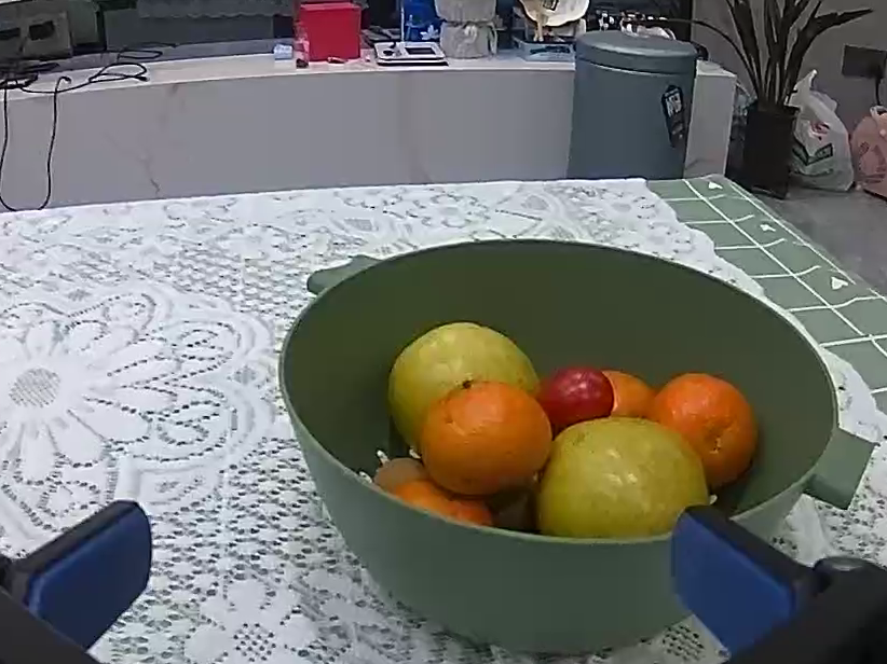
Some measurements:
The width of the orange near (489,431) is 46 millimeters.
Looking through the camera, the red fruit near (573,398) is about 311 millimeters away.
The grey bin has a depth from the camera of 1479 millimeters.
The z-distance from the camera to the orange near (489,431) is 271 millimeters.
